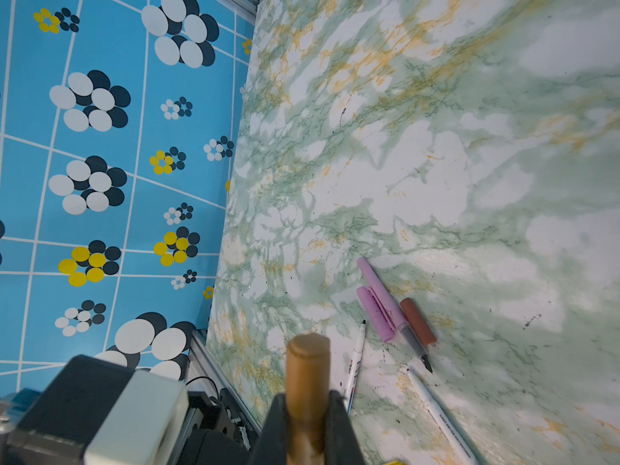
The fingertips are 18.9 centimetres off the countertop.
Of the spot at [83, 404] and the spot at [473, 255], the spot at [83, 404] is higher.
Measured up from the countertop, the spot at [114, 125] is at 21.4 centimetres.
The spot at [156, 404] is 22.3 centimetres above the countertop.
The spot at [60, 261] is 27.2 centimetres above the countertop.
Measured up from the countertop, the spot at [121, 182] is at 19.3 centimetres.
